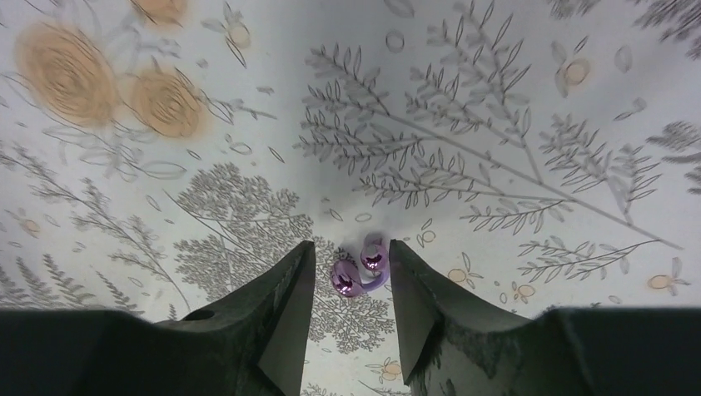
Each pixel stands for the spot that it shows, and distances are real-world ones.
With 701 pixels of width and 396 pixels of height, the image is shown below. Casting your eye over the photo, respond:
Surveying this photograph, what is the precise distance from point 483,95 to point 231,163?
0.105 meters

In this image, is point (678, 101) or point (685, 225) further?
point (685, 225)

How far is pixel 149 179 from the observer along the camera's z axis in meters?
0.165

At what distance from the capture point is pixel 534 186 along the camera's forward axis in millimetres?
143

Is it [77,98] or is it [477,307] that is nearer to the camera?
[477,307]

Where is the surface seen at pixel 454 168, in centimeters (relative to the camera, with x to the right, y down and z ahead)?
(4.1, -1.2, 14.3)

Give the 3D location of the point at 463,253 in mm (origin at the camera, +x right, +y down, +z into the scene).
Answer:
(51, 25, 163)

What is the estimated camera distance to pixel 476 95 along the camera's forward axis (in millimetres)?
128

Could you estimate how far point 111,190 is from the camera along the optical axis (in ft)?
0.559

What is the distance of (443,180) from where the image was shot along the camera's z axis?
5.77 inches

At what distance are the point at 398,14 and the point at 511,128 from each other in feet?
0.189

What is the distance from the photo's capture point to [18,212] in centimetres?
18.5

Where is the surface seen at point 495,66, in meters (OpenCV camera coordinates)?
(0.050, -0.045, 0.123)

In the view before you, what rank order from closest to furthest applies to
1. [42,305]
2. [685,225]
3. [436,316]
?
1. [436,316]
2. [685,225]
3. [42,305]

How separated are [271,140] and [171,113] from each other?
1.66 inches

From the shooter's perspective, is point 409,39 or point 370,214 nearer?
point 409,39

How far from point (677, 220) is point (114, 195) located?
247mm

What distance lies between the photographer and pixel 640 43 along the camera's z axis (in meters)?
0.114

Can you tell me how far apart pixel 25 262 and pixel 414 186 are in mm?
222

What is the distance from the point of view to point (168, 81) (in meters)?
0.140

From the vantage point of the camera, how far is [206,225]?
0.174 meters

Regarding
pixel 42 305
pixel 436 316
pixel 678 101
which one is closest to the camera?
pixel 436 316

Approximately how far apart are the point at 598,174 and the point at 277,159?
127 millimetres
